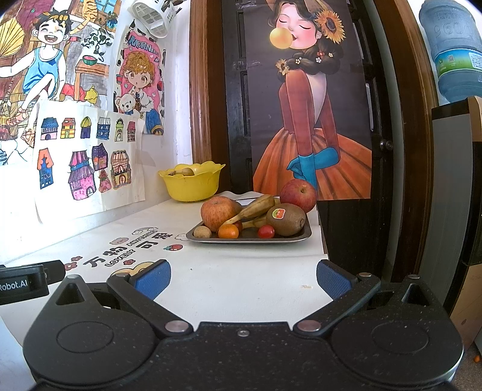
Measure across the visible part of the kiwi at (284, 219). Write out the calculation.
True size ≈ 5.6 cm
Edge pixels: (274, 230), (298, 207)
Size in pixels = √((298 - 274)² + (230 - 207)²) = 33 px
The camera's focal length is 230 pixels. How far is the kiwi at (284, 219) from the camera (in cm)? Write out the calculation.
Distance = focal length × true size / size in pixels = 230 × 5.6 / 33 = 39.0 cm
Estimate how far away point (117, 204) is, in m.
0.541
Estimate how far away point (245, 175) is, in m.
1.061
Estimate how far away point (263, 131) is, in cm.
100.5
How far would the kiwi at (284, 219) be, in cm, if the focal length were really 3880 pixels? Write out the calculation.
Distance = focal length × true size / size in pixels = 3880 × 5.6 / 33 = 658.4 cm
